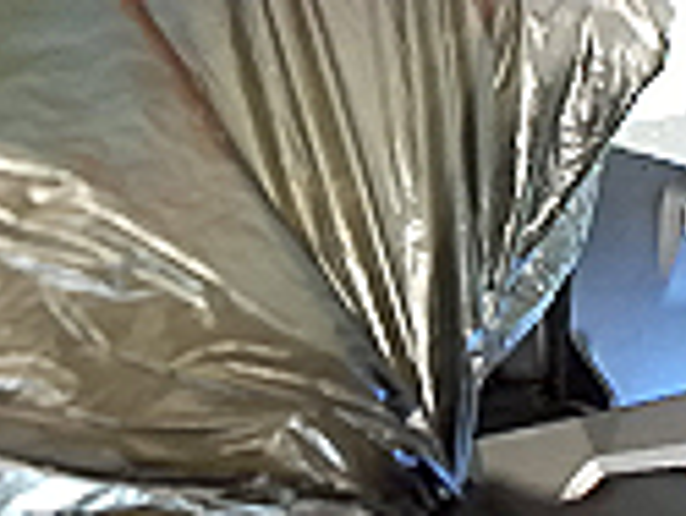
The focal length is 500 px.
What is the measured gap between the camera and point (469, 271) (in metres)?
0.137

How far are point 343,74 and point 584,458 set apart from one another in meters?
0.194

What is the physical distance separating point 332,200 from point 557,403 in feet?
1.318

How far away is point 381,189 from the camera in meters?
0.131

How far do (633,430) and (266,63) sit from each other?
240mm

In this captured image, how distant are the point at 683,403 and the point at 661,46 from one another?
19.2 centimetres

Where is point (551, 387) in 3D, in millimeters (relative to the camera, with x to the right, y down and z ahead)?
(200, 124, 484)

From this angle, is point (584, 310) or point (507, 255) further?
point (584, 310)

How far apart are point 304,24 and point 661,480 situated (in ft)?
0.839

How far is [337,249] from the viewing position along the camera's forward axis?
0.130m

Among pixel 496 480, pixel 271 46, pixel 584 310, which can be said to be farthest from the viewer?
pixel 584 310

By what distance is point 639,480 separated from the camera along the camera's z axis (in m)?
0.240

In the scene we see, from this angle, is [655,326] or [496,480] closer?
[496,480]

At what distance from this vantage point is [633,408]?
251 mm

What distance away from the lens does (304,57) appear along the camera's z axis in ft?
0.417

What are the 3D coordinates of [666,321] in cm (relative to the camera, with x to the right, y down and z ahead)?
(36.2, 7.1, 56.7)

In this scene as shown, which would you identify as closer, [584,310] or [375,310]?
[375,310]

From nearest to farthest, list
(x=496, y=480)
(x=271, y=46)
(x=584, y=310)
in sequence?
(x=271, y=46), (x=496, y=480), (x=584, y=310)

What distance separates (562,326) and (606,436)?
280 mm

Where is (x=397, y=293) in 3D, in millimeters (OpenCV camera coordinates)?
(14, 9, 133)

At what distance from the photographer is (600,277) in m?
0.520

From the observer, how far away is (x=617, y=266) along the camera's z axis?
0.529 meters

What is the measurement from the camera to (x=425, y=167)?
133 millimetres
